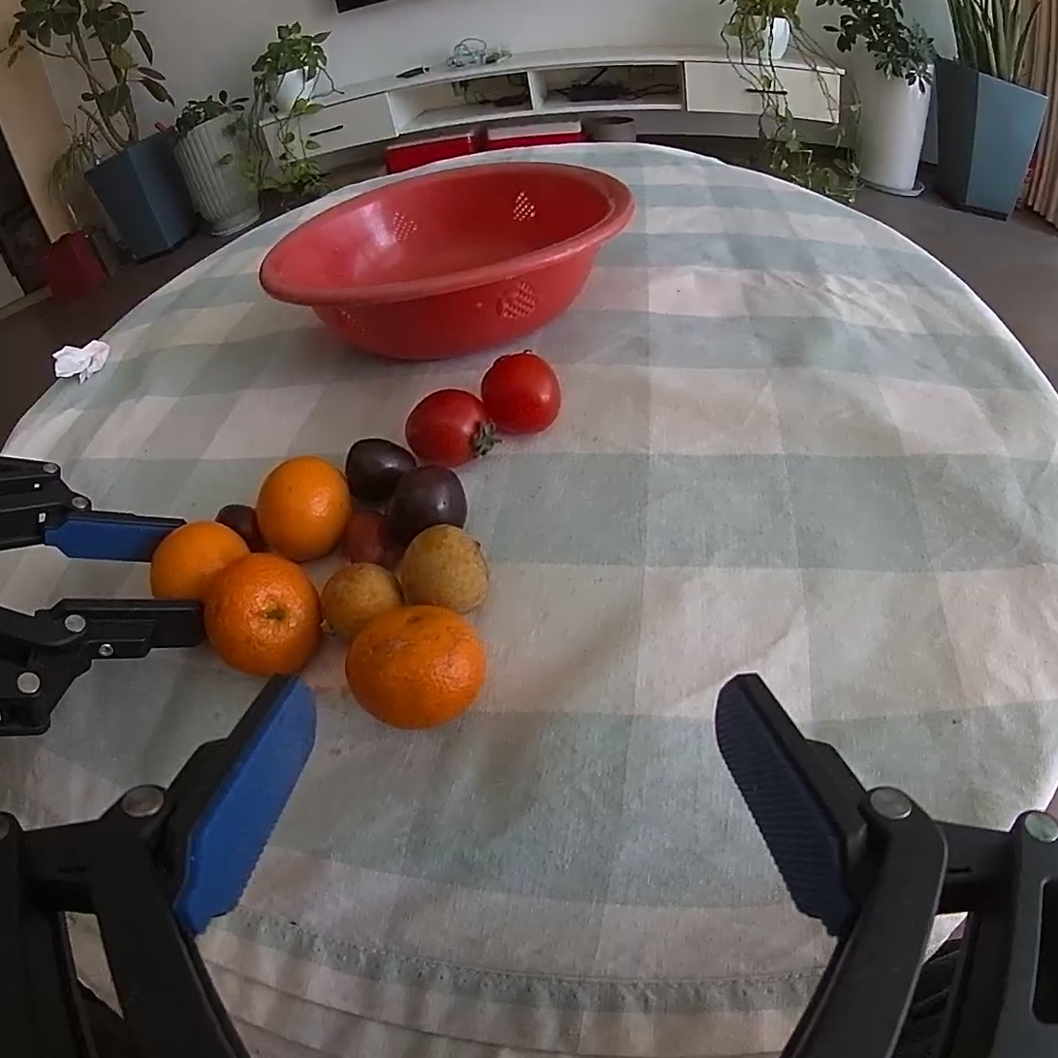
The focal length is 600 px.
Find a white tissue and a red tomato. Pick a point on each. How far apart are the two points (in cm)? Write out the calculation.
White tissue: at (71, 358), depth ≈ 34.8 cm
Red tomato: at (522, 393), depth ≈ 23.0 cm
Gap in the image plane ≈ 34.6 cm
Depth gap = 34.8 - 23.0 = 11.8 cm
Total distance = sqrt(gap in the image plane^2 + depth gap^2) = sqrt(34.6^2 + 11.8^2) = 36.6 cm
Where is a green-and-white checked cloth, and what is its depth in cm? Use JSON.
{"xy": [808, 468], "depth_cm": 20.9}
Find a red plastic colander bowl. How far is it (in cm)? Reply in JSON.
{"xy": [383, 254], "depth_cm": 34.2}
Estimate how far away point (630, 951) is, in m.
0.116
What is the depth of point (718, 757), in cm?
14.7
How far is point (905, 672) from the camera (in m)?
0.150
